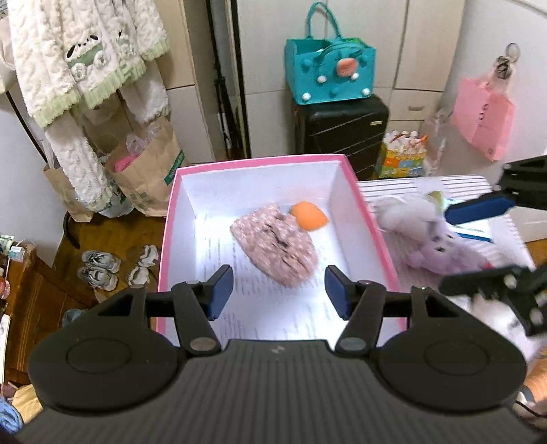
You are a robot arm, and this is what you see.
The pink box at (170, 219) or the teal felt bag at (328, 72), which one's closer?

The pink box.

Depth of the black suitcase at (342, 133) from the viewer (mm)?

Roughly 880mm.

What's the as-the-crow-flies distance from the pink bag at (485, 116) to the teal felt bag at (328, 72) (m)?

Roughly 0.695m.

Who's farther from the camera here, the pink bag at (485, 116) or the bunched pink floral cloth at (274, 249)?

The pink bag.

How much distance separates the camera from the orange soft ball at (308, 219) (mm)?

Roughly 336mm.

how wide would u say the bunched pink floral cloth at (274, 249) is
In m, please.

Roughly 0.073m.

